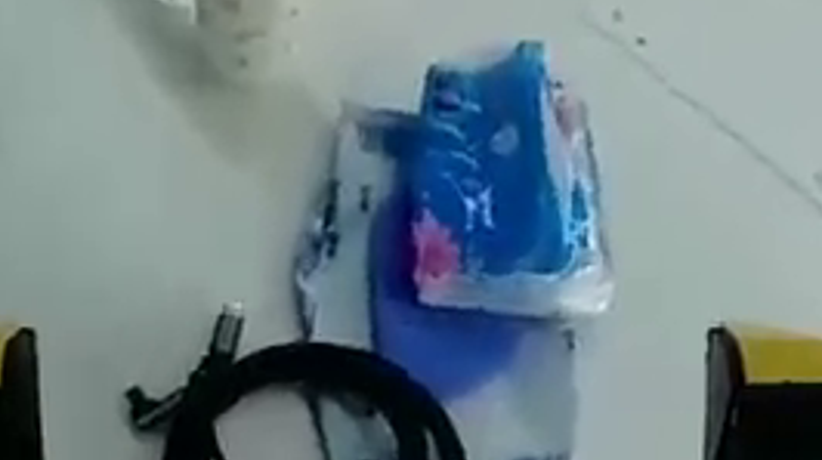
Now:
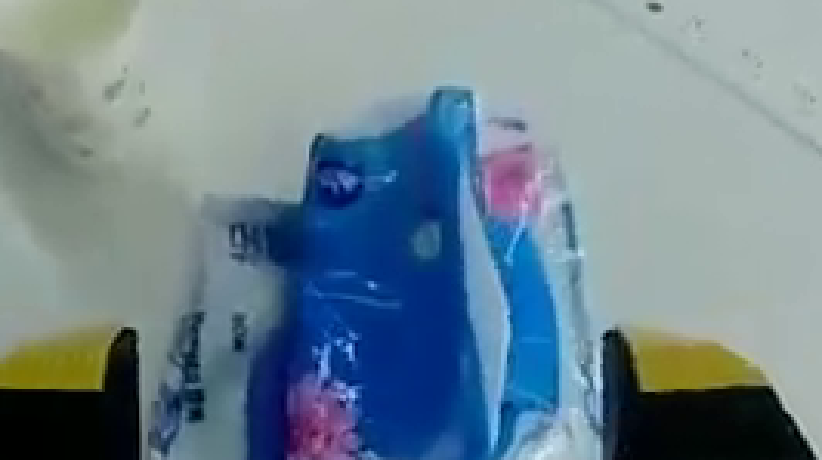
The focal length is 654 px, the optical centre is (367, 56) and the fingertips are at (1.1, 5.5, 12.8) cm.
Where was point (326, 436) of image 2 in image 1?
[441, 256]
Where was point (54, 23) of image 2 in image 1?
out of view
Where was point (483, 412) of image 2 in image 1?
[557, 232]
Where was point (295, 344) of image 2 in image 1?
[410, 204]
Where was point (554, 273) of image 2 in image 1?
[584, 183]
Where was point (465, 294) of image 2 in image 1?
[543, 162]
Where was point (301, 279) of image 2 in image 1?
[413, 163]
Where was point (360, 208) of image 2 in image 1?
[459, 117]
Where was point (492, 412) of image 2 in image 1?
[563, 233]
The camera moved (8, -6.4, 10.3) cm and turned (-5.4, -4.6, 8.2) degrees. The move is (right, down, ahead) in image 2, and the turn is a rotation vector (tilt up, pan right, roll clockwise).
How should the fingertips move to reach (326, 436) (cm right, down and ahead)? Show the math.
Match in image 1: (441, 256)
Lens distortion: too large to triangulate
Depth by eye ≈ 17.8 cm
Right of the camera ≈ -1.3 cm
Down from the camera ≈ 11.8 cm
From the fingertips = (right, down, depth) - fingertips = (-1.3, 11.8, 17.8) - (1.1, 5.5, 12.8) = (-2.4, 6.3, 5.0) cm
If I closed now, would that point be between the fingertips? no
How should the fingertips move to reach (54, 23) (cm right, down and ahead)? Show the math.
Match in image 1: out of view, so can't triangulate
Depth by eye ≈ 23.1 cm
Right of the camera ≈ -12.1 cm
Down from the camera ≈ -1.3 cm
From the fingertips = (right, down, depth) - fingertips = (-12.1, -1.3, 23.1) - (1.1, 5.5, 12.8) = (-13.2, -6.8, 10.3) cm
If I closed now, would that point be between the fingertips? no
